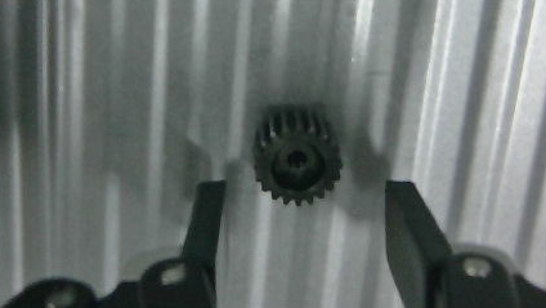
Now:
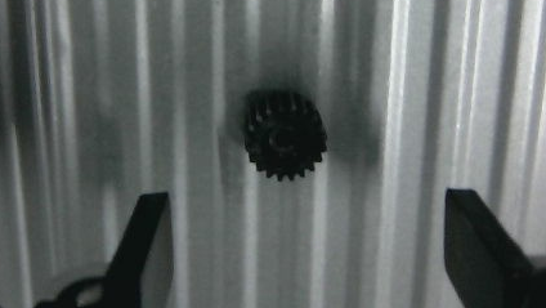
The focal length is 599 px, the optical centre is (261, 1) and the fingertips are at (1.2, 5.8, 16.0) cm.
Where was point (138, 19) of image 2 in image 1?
out of view
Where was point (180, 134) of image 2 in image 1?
[196, 118]
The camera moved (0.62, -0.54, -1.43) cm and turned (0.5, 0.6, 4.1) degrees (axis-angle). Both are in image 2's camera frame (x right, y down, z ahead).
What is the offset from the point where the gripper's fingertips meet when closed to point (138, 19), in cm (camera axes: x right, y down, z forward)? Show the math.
In image 1: out of view, so can't triangulate
Depth by eye ≈ 15.8 cm
Right of the camera = (x - centre x) · depth / focal length = (138 - 261) · 15.8 / 599 = -3.2 cm
Down from the camera = (y - centre y) · depth / focal length = (19 - 1) · 15.8 / 599 = 0.5 cm
Offset = (right, down, depth) - fingertips = (-3.2, 0.5, 15.8) - (1.2, 5.8, 16.0) = (-4.4, -5.3, -0.2) cm
If I closed now, would that point be between the fingertips? no
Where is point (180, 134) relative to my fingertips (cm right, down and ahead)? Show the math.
In image 1: (196, 118)
Lens distortion: small
Without the rotation = (196, 118) rotated by (-0.5, -0.6, -4.1) degrees = (198, 128)
Parallax in x = 198 - 180 = 18 px
Pixels from centre = 198 - 261 = -63 px
Depth = (focal length · move right - pixels from centre · move ahead) / parallax = (599 · 0.62 - (-63) · (-1.43)) / 18 = (371.38 - 90.09) / 18 = 281.29 / 18 = 15.6 cm
Right of the camera = (x - centre x) · depth / focal length = (180 - 261) · 15.6 / 599 = -2.1 cm
Down from the camera = (y - centre y) · depth / focal length = (134 - 1) · 15.6 / 599 = 3.5 cm
Offset = (right, down, depth) - fingertips = (-2.1, 3.5, 15.6) - (1.2, 5.8, 16.0) = (-3.3, -2.3, -0.4) cm
If I closed now, would that point be between the fingertips? no
